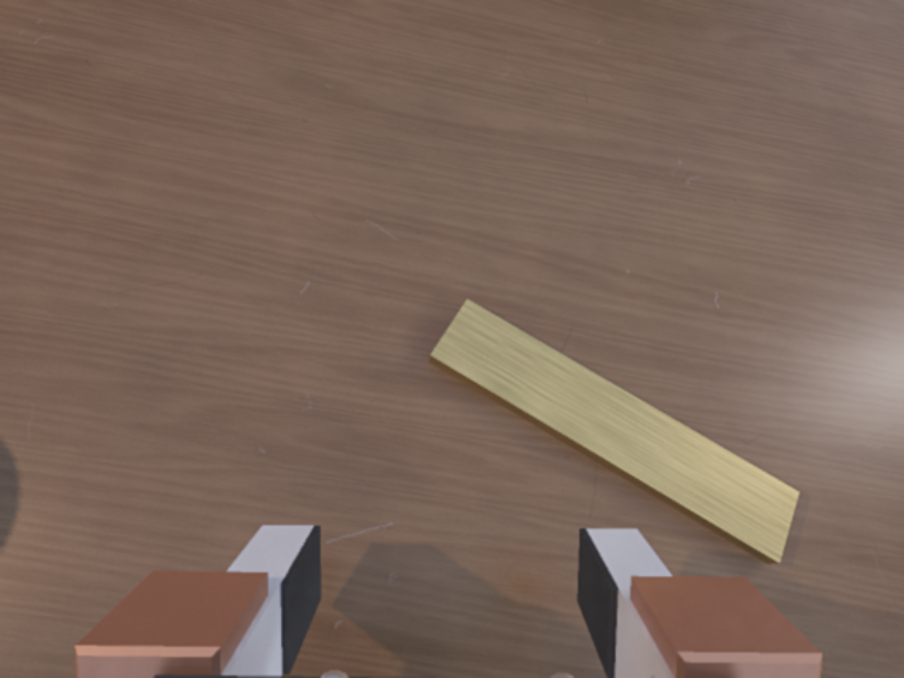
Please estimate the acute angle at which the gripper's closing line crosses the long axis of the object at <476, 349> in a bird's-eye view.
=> 29 deg.
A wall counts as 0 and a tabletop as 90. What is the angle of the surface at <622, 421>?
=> 90 deg.
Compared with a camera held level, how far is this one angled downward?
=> 64 deg.
